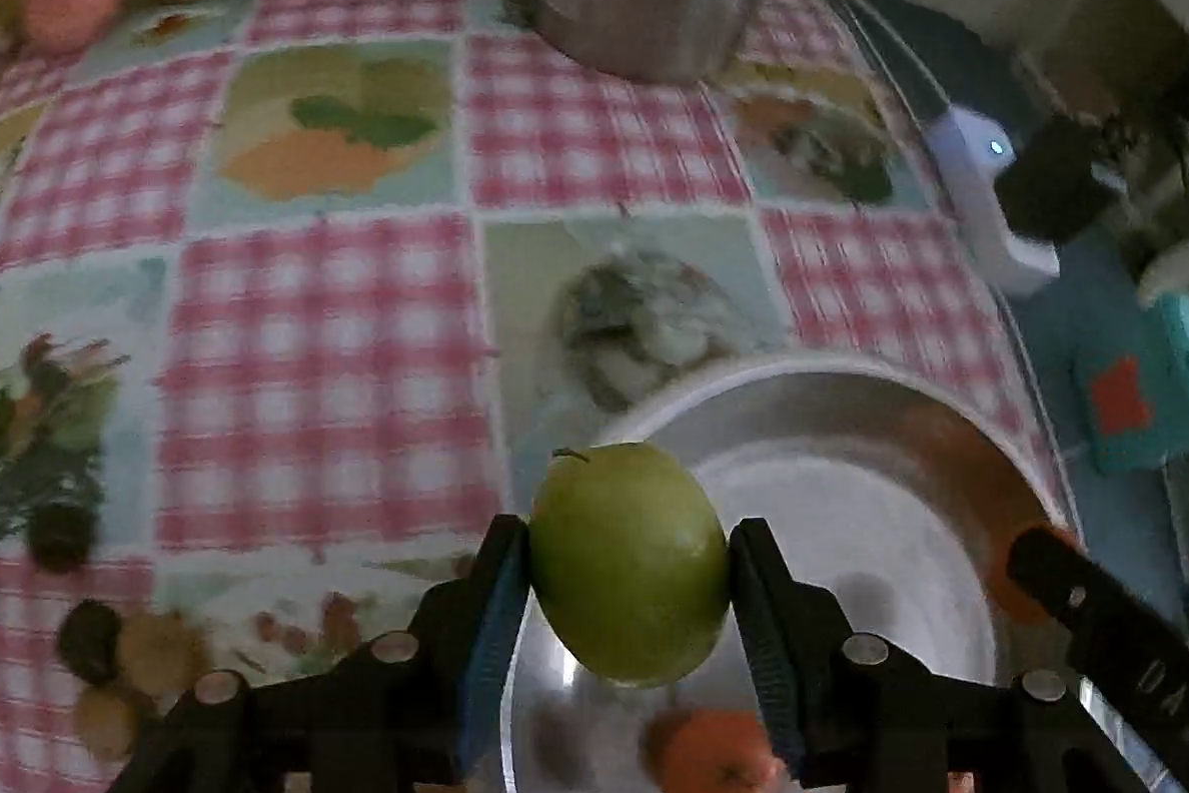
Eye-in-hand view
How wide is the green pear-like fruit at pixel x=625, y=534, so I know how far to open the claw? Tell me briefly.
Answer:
Somewhere near 37 millimetres.
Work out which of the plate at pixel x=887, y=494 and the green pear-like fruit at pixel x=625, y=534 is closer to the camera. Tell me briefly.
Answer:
I'd say the green pear-like fruit.
